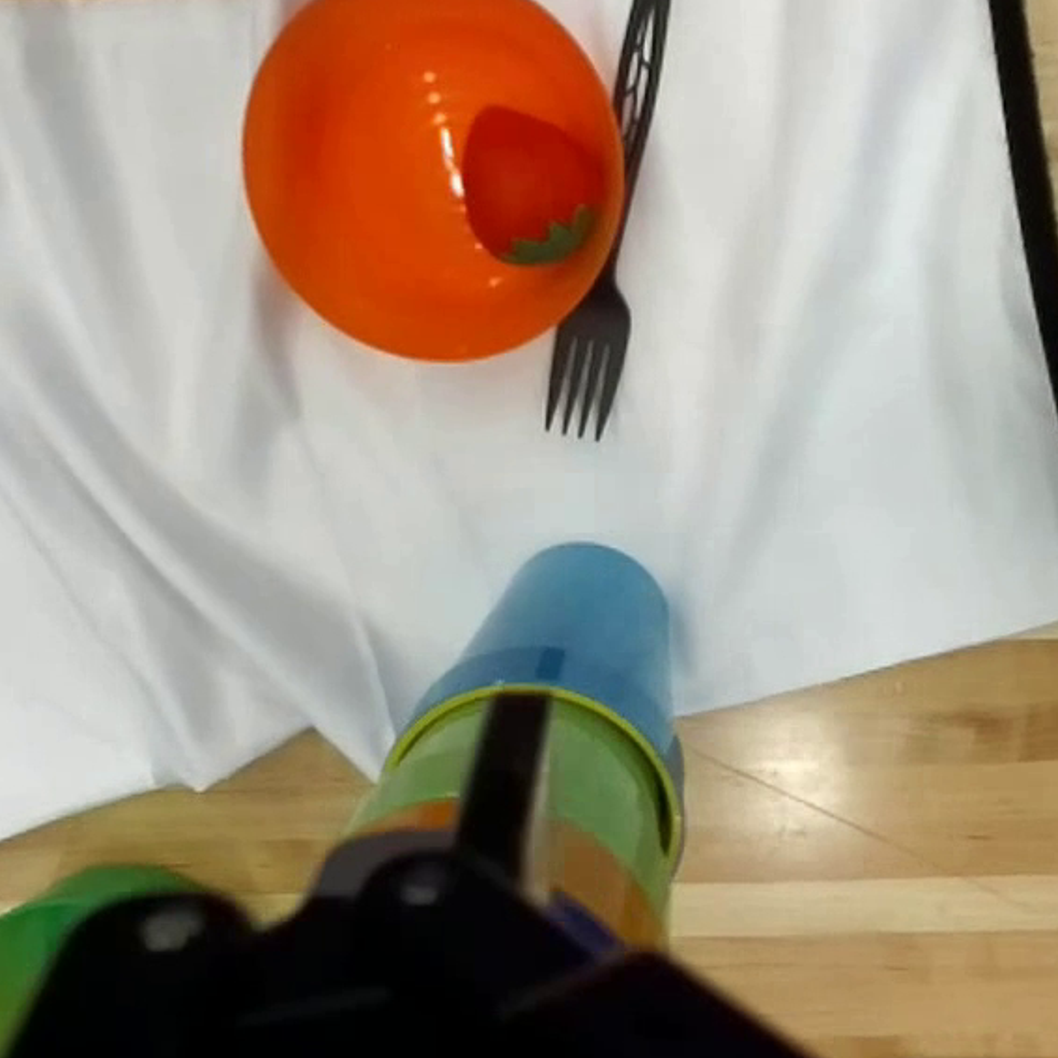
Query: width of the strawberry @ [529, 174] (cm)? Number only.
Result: 4.5
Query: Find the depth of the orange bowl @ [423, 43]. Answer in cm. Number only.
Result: 43.6
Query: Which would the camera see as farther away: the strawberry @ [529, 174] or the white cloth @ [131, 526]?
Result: white cloth
